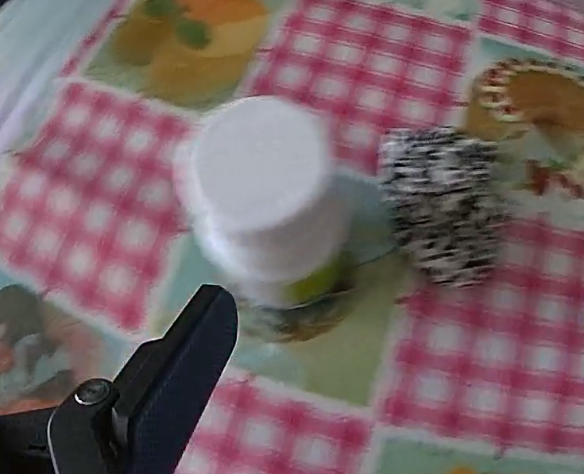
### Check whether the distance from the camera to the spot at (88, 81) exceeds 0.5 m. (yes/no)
no

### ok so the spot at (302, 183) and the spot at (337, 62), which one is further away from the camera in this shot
the spot at (337, 62)

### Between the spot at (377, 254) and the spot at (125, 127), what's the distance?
0.165 m

